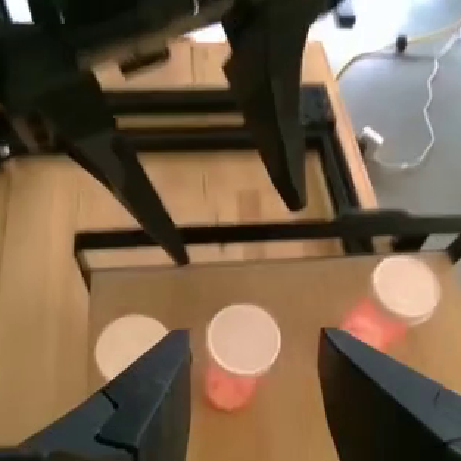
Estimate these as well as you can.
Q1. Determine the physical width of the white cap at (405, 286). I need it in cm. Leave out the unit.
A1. 2.7

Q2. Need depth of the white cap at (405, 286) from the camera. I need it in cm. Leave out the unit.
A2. 18.4

